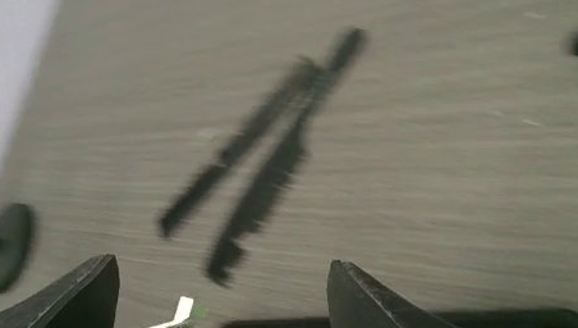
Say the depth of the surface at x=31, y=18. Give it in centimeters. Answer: about 83.2 cm
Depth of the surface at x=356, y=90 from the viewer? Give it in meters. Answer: about 0.378 m
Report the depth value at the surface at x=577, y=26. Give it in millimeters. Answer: about 302 mm
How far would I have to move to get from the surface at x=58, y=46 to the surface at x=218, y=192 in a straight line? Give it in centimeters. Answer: about 45.2 cm
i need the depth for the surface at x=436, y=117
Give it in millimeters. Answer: about 332 mm
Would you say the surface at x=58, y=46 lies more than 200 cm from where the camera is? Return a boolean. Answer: false
